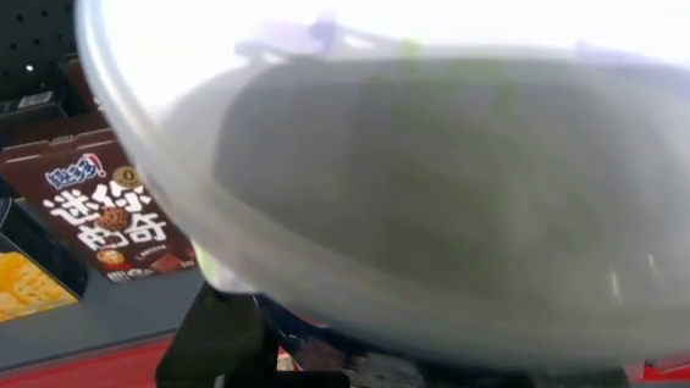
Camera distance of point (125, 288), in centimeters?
Looks like 34.5 centimeters.
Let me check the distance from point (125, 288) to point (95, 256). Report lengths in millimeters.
My estimate is 43 millimeters.
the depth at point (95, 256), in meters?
Close to 0.319 meters.
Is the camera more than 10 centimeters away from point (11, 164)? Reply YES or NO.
YES
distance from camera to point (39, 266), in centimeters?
Around 30.3 centimeters.
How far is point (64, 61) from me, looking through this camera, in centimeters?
About 33.8 centimeters from the camera.
